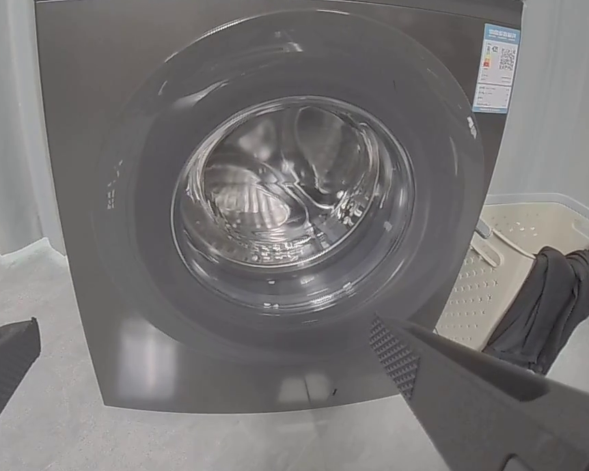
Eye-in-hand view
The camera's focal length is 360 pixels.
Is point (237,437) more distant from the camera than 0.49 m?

yes

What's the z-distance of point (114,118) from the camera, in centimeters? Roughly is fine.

33 cm

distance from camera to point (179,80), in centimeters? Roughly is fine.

30 cm

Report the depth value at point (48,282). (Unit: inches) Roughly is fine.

34 in

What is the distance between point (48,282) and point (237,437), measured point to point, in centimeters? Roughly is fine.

66 cm

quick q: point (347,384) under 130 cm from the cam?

yes

